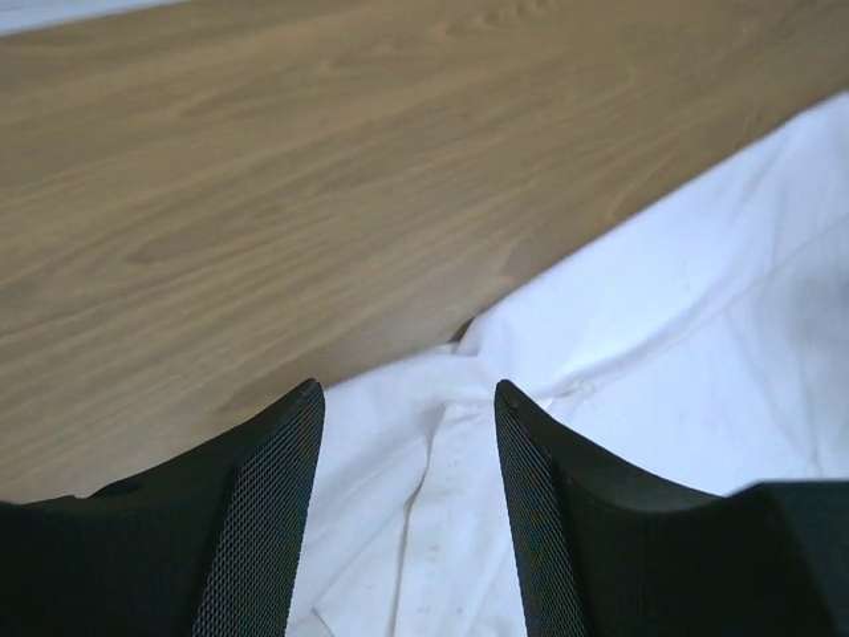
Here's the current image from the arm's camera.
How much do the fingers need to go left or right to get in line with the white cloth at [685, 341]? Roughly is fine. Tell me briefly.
I'd say 0.20 meters right.
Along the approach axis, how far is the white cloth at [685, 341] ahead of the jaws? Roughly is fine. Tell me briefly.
About 0.15 meters.
